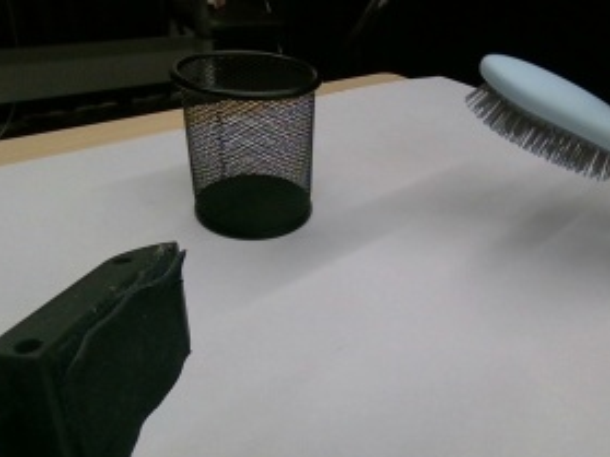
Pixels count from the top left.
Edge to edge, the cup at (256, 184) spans 2.9 inches.
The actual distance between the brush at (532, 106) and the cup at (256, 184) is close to 6.9 inches.
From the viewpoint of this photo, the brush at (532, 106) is 11.3 inches away.
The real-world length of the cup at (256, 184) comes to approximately 5.0 inches.
